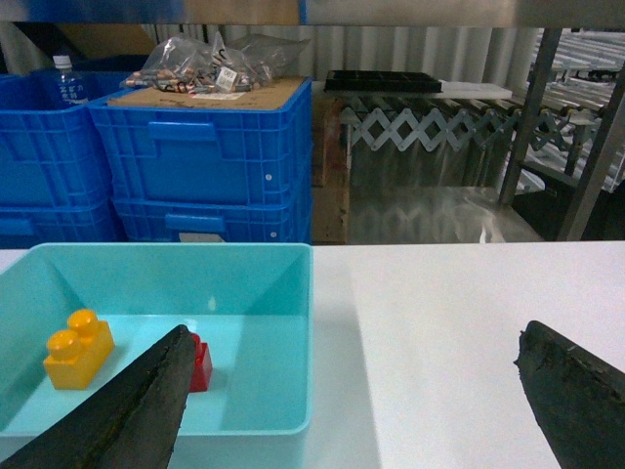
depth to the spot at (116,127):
24.5 inches
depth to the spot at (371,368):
16.7 inches
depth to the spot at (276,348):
17.4 inches
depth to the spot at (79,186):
25.3 inches
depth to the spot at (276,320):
18.9 inches
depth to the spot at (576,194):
40.3 inches
